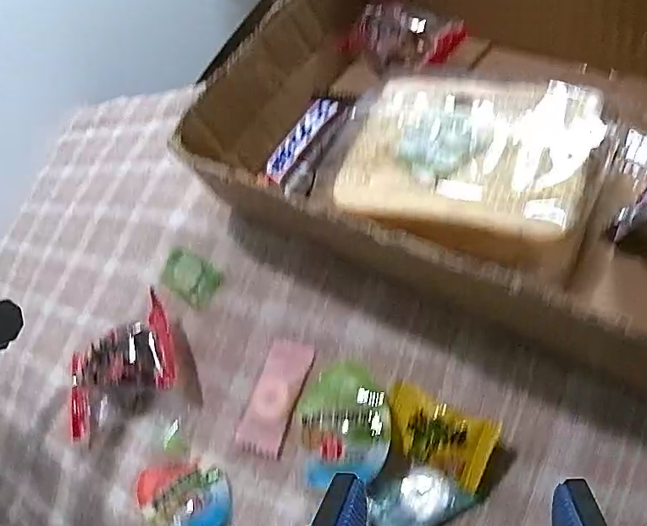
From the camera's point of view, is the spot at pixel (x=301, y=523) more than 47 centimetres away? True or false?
False
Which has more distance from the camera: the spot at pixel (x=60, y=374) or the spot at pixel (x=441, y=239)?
The spot at pixel (x=60, y=374)
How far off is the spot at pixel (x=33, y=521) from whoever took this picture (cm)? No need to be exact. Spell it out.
Twenty-six centimetres
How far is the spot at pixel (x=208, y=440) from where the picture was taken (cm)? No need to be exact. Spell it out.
Twenty-three centimetres
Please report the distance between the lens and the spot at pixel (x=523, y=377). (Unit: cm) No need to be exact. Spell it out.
Nineteen centimetres
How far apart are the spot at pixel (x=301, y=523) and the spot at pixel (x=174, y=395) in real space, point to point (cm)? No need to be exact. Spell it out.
Ten centimetres
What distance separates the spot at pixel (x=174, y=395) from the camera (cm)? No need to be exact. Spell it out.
Twenty-five centimetres
